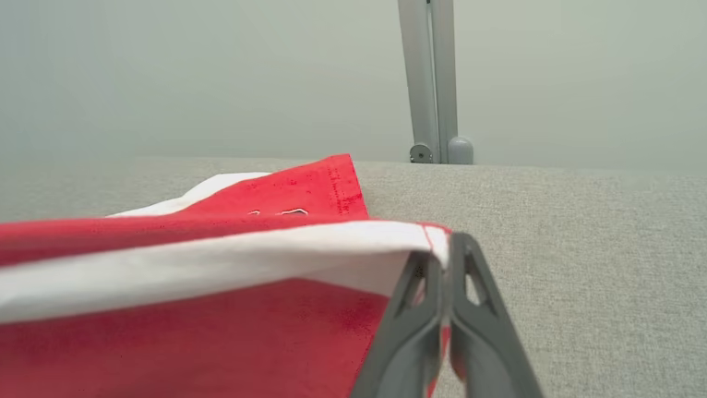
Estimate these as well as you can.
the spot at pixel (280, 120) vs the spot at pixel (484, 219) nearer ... The spot at pixel (484, 219).
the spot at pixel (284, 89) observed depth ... 73.5 centimetres.
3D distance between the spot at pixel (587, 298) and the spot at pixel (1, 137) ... 116.1 centimetres.
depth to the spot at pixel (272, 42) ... 70.0 centimetres.
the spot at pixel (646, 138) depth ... 58.3 centimetres.
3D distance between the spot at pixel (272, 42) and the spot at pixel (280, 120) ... 12.6 centimetres.
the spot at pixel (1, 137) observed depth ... 102.6 centimetres.
